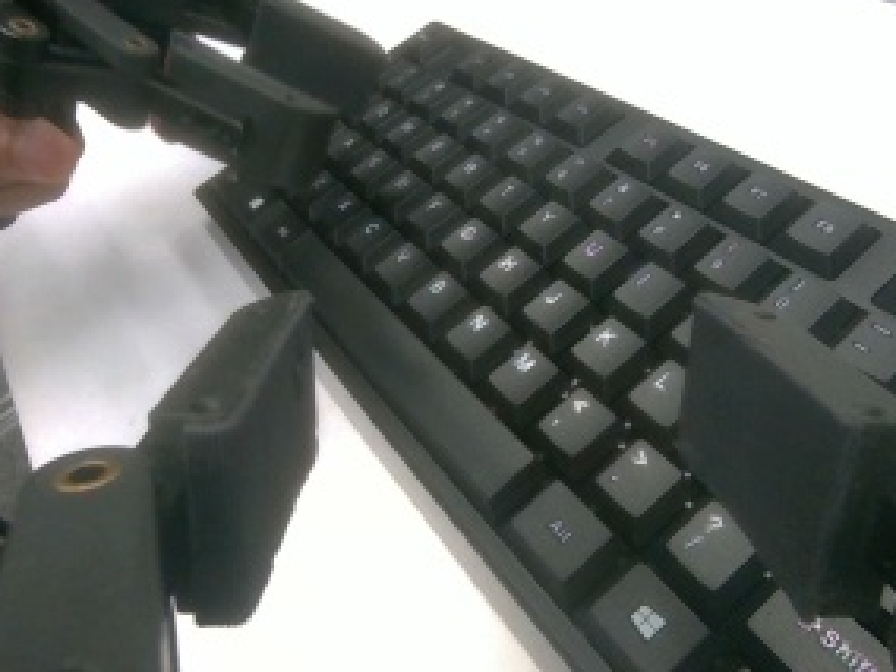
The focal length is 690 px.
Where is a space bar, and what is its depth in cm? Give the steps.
Location: (474, 446)
Opposite edges: (379, 396), (432, 350)
Size in the image = √((432 - 379)² + (396 - 350)²) = 70 px
Actual size ≈ 1.8 cm
Depth = focal length · actual size / size in the image = 690 · 1.8 / 70 = 17.7 cm
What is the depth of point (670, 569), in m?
0.133
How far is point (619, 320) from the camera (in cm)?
17.6
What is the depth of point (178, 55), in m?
0.157
